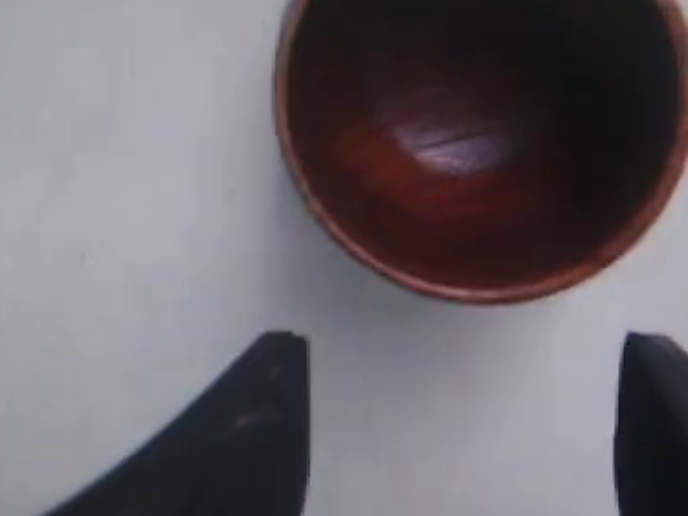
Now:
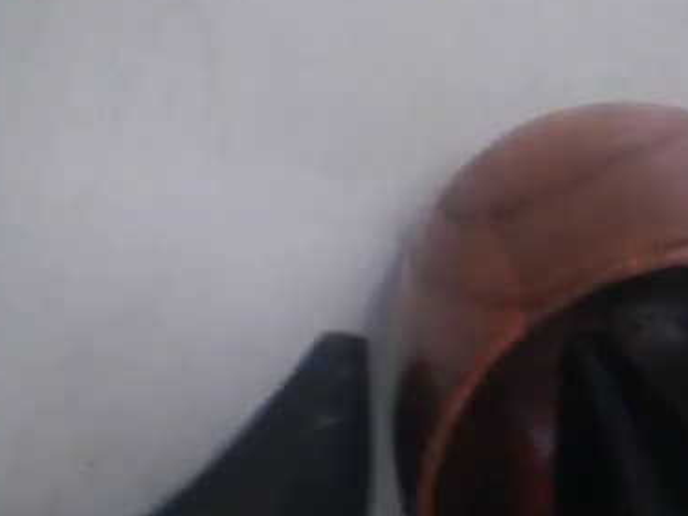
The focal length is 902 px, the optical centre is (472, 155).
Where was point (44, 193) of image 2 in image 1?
[19, 31]
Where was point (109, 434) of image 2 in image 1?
[99, 228]
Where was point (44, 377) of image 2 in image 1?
[40, 186]
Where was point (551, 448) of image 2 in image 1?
[441, 171]
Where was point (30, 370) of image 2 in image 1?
[28, 181]
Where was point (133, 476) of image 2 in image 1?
[123, 262]
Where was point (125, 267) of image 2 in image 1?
[92, 85]
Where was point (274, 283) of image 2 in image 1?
[213, 86]
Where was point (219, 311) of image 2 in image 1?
[172, 114]
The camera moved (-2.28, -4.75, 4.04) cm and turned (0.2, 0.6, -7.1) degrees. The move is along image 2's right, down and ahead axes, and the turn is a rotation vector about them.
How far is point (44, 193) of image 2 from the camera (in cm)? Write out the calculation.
In image 1: (19, 31)
Lens distortion: small
With the camera's turn undone = (19, 31) rotated by (-0.2, -0.6, 7.1) degrees = (26, -22)
Shift in y = -22 - 193 = -215 px
Pixels from centre = -22 - 155 = -177 px
Depth = (focal length · move down - pixels from centre · move ahead) / shift = (902 · (-4.75) - (-177) · 4.04) / (-215) = (-4284.5 - (-715.08)) / (-215) = -3569.42 / (-215) = 16.6 cm
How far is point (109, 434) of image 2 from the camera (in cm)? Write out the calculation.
In image 1: (99, 228)
Lens distortion: small
With the camera's turn undone = (99, 228) rotated by (-0.2, -0.6, 7.1) degrees = (81, 184)
Shift in y = 184 - 434 = -250 px
Pixels from centre = 184 - 155 = 29 px
Depth = (focal length · move down - pixels from centre · move ahead) / shift = (902 · (-4.75) - 29 · 4.04) / (-250) = (-4284.5 - 117.16) / (-250) = -4401.66 / (-250) = 17.6 cm
